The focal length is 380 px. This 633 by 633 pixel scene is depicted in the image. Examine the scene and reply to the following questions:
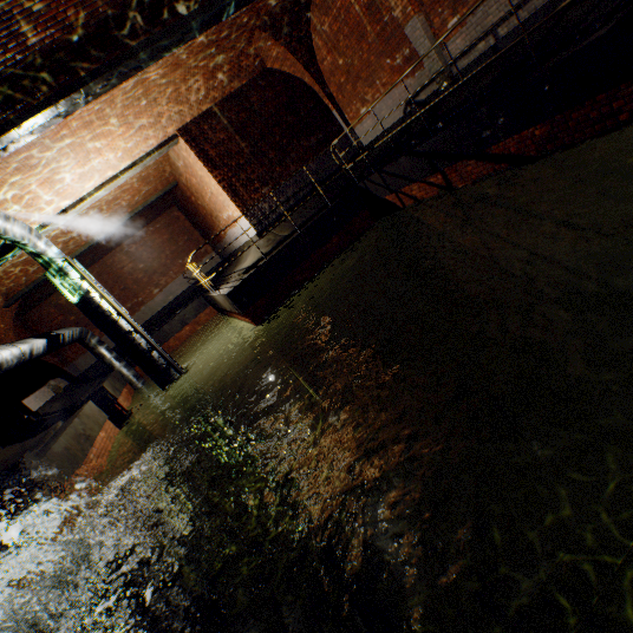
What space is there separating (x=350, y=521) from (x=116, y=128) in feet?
35.8

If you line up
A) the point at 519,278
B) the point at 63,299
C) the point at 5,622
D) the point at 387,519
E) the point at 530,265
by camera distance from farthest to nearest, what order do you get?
1. the point at 63,299
2. the point at 519,278
3. the point at 530,265
4. the point at 387,519
5. the point at 5,622

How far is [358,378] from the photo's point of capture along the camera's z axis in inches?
446

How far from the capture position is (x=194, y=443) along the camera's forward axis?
1590cm

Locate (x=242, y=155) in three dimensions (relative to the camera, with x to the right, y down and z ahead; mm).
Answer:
(-2358, -5133, 12259)

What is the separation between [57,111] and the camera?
21.5 ft

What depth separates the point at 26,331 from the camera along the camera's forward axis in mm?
17732

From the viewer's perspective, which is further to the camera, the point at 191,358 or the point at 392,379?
the point at 191,358

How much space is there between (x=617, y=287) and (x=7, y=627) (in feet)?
34.4

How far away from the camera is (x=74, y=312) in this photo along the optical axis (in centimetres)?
1950

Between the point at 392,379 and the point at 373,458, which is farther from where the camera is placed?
the point at 392,379

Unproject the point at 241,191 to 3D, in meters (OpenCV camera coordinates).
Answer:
(-2.41, -3.98, 12.30)

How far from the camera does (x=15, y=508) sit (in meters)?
5.42

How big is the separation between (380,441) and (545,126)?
7.35 metres

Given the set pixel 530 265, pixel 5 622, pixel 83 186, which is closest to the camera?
pixel 5 622

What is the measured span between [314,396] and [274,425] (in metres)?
2.94

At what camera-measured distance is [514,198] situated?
7.46 metres

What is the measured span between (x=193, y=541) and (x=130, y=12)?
35.8 ft

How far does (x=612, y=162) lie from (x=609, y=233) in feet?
4.31

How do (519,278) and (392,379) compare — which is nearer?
(519,278)

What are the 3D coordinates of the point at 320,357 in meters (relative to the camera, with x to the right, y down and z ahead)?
(0.12, 1.22, 11.09)

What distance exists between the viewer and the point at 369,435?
985 cm

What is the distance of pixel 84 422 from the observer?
30.8 feet
